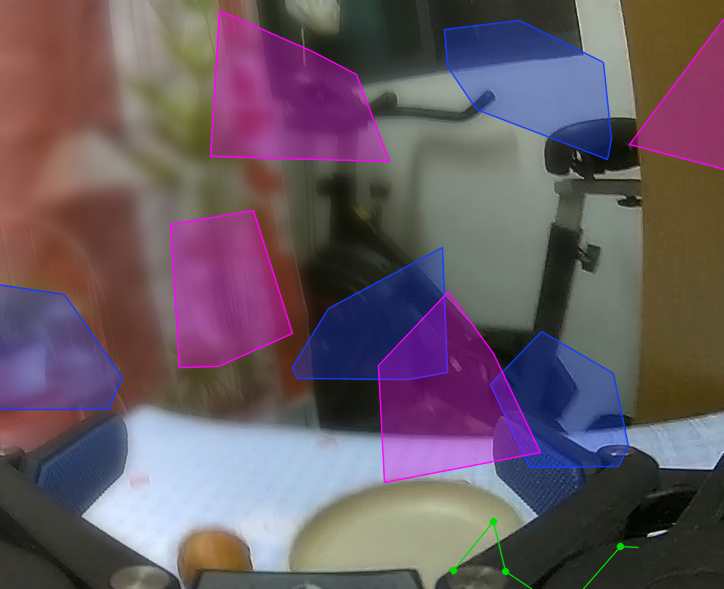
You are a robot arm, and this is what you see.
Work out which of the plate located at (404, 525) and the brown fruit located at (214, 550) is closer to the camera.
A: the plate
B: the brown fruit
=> B
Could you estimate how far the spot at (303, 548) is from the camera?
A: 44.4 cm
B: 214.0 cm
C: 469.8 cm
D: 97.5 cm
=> A
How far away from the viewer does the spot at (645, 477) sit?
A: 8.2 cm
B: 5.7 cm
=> A
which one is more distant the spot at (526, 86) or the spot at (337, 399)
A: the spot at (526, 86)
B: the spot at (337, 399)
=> B
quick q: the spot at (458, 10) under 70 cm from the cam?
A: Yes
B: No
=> B
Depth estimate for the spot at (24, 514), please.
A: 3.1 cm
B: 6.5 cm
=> B
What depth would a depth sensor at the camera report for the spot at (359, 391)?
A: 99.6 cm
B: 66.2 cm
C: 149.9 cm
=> C
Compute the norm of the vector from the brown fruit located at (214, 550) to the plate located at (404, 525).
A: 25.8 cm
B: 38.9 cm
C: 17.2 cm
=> C
